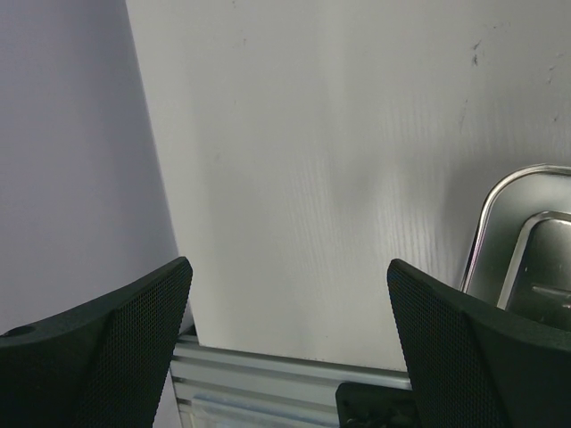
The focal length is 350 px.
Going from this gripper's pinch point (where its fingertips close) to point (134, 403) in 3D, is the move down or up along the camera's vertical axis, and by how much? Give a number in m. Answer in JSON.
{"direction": "down", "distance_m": 0.031}

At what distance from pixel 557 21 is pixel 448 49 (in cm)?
5.8

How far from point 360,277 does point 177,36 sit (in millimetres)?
267

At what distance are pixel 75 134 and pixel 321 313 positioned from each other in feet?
0.938

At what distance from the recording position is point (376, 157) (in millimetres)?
261

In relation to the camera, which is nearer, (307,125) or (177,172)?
(307,125)

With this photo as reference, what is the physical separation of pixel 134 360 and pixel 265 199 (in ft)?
0.730

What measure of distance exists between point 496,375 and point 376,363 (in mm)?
252

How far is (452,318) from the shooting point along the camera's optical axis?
8.9 cm

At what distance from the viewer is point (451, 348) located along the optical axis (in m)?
0.090

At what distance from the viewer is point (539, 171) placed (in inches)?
8.26

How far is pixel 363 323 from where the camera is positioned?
0.298 metres

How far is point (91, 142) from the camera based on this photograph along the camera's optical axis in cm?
34.2

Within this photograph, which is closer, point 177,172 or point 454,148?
point 454,148

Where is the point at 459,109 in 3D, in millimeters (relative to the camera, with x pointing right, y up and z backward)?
(112, 72, -231)

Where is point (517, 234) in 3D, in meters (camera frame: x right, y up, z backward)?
(0.153, -0.012, -0.233)

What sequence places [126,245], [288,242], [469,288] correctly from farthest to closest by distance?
[126,245]
[288,242]
[469,288]

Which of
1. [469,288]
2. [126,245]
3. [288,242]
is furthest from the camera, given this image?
[126,245]

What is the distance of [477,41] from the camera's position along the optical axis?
0.218m

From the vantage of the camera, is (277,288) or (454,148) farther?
(277,288)

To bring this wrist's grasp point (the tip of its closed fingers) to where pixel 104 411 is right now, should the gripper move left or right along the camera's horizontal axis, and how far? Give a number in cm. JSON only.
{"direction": "left", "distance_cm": 4.3}

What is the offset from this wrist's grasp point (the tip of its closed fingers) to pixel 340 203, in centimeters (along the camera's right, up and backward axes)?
(4.1, 3.1, -13.2)

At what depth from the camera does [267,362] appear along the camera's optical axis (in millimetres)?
353

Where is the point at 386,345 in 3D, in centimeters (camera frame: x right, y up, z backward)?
(8.1, -10.9, -29.4)

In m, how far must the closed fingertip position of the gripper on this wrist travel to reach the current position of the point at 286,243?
0.163

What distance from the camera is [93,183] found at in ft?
1.123

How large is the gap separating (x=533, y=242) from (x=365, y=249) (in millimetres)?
115
